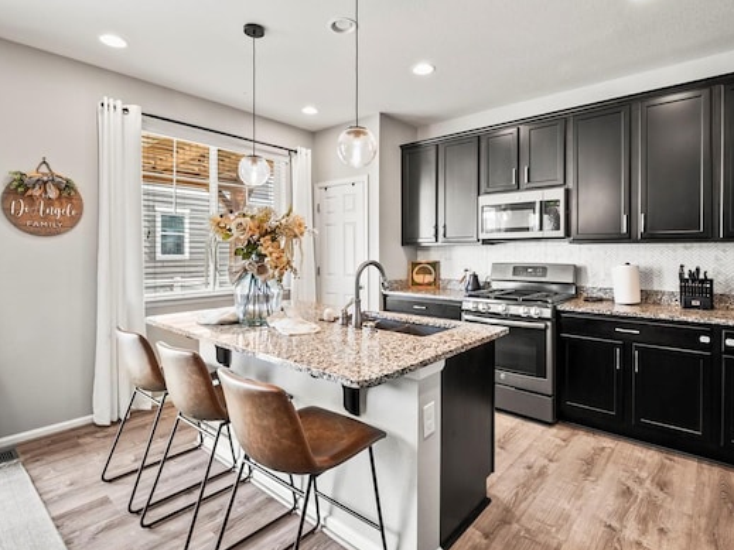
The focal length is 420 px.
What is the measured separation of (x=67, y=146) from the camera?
3.16m

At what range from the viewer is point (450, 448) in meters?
1.87

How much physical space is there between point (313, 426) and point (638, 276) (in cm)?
284

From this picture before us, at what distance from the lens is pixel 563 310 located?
10.4 ft

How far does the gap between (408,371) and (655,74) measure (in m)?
3.36

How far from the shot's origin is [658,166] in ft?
9.74

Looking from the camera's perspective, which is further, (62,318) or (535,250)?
(535,250)

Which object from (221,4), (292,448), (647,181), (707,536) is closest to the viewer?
(292,448)

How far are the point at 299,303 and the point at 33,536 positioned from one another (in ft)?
6.40

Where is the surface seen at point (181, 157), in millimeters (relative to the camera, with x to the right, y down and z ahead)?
(-1709, -1089, 3898)

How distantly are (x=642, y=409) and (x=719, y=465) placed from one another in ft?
1.58

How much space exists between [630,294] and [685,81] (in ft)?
5.45

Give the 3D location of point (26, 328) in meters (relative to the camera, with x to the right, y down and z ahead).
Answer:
(-2.40, 0.38, 3.02)

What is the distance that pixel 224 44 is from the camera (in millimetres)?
2896

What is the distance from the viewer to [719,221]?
9.00 ft

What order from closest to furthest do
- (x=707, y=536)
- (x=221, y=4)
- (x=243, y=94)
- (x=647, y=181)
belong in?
1. (x=707, y=536)
2. (x=221, y=4)
3. (x=647, y=181)
4. (x=243, y=94)

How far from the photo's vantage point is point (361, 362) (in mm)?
1547

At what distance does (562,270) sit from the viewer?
149 inches

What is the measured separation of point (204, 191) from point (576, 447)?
3.81 meters

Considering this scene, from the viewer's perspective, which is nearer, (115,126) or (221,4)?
(221,4)

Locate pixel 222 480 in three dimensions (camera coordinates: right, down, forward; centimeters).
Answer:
(-84, 120, 250)

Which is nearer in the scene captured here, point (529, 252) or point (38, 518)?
point (38, 518)

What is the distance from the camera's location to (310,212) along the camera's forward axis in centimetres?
479
